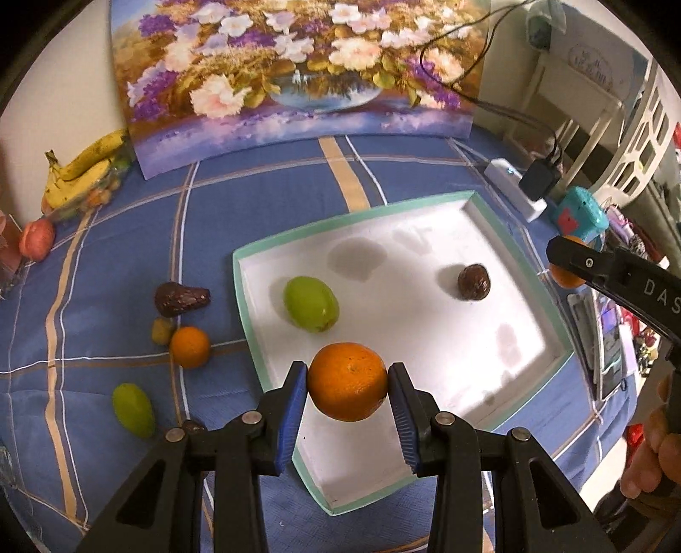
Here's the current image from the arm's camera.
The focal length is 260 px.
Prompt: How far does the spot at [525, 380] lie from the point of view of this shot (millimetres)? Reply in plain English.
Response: Close to 207 millimeters.

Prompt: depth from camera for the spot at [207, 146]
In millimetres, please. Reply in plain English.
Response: The depth is 295 millimeters.

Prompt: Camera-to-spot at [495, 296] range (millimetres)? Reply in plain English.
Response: The spot at [495, 296] sits about 244 millimeters away.

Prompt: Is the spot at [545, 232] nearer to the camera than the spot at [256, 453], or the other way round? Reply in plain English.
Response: It looks like the spot at [256, 453] is nearer.

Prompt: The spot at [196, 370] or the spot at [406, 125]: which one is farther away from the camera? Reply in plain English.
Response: The more distant is the spot at [406, 125].

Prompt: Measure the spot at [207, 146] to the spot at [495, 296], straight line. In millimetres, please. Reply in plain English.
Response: Looks like 424 millimeters.

